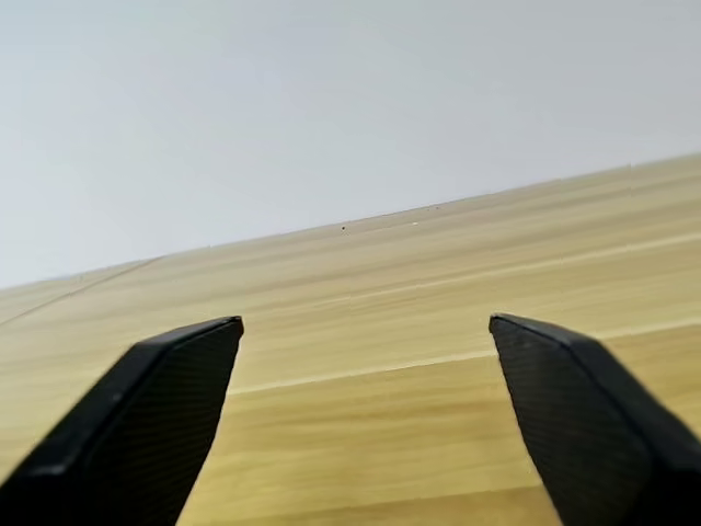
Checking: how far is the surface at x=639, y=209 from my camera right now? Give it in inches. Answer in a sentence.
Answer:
Along the camera's viewing axis, the surface at x=639, y=209 is 14.1 in out.
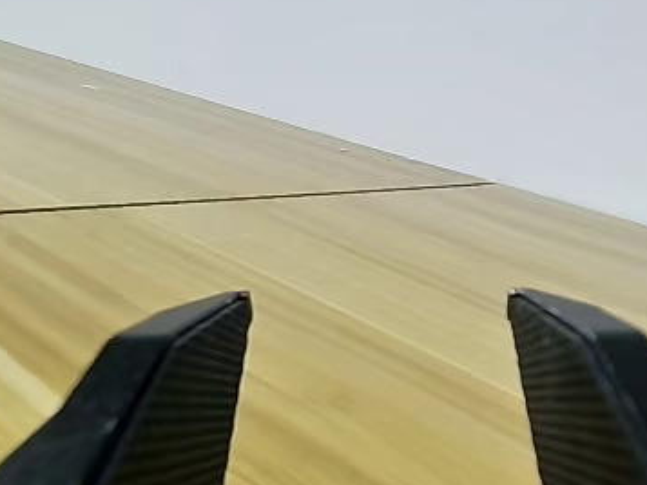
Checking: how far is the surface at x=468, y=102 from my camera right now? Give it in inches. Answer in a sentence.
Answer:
Along the camera's viewing axis, the surface at x=468, y=102 is 24.5 in out.
